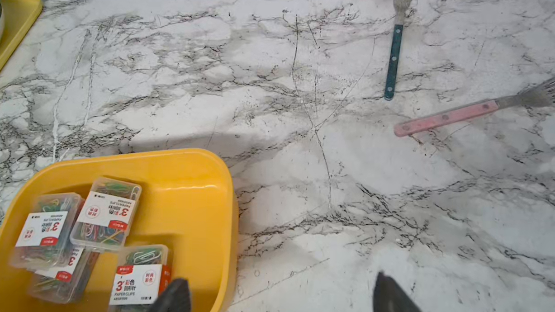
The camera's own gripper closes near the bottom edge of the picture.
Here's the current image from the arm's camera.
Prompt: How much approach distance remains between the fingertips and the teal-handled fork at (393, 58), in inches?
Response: Still 13.5 in.

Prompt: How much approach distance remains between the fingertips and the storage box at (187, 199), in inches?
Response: Still 8.8 in.

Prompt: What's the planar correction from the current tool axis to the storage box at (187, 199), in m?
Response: It's 0.114 m left and 0.148 m down in the gripper's frame.

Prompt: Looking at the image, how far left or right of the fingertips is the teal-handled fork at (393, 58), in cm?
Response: I'd say 14.8 cm right.

